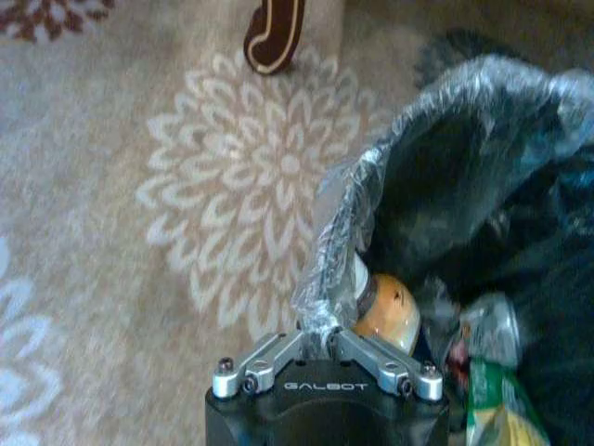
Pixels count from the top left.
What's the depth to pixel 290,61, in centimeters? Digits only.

58.8

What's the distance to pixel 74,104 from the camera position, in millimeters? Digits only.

490

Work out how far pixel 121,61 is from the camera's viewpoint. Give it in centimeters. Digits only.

53.7

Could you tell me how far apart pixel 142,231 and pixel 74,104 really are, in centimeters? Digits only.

21.4

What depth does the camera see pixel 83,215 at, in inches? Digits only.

16.9

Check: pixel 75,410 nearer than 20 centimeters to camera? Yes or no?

no

